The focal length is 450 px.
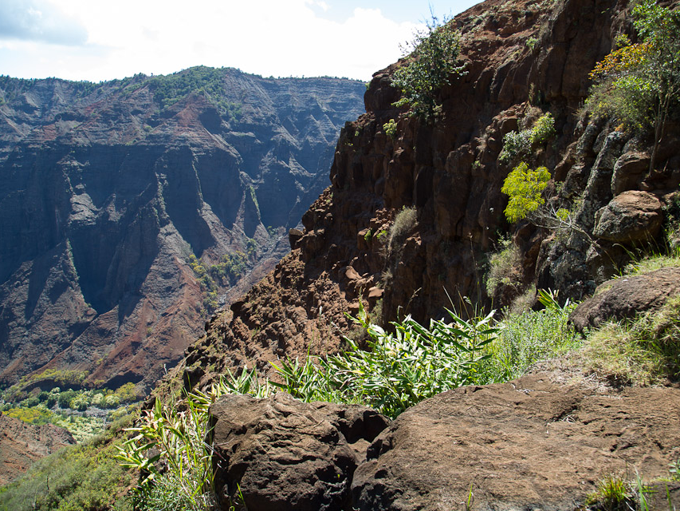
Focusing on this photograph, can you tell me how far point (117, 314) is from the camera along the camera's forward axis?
3084 inches

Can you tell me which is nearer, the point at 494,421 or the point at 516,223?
the point at 494,421

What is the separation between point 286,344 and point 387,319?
451 cm

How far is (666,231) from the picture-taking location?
5.05 metres

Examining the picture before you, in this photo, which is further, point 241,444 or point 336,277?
point 336,277

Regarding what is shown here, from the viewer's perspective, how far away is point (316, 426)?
282cm

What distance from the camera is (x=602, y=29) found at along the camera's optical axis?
341 inches

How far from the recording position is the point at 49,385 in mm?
62974

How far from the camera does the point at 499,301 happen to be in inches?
357

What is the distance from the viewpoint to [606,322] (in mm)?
3305

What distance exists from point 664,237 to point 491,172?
6.22 m

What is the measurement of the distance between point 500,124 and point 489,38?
418 cm

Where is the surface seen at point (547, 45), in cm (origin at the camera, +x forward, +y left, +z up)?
(967, -437, 441)

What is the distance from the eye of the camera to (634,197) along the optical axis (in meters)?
5.39

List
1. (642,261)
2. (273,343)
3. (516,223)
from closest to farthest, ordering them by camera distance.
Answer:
(642,261) < (516,223) < (273,343)

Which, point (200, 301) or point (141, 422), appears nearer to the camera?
point (141, 422)

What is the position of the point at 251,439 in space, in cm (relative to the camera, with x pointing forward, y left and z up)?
(274, 54, -112)

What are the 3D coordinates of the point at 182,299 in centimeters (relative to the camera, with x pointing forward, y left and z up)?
(7818, 2745, -755)

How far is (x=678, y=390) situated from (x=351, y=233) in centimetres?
1605

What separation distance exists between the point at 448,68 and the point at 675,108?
8368 millimetres

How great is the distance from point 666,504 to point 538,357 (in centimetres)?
192

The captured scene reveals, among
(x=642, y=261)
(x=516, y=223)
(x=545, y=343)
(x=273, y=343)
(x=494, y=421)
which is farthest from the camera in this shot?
(x=273, y=343)

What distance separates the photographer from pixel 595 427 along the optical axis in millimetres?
2301
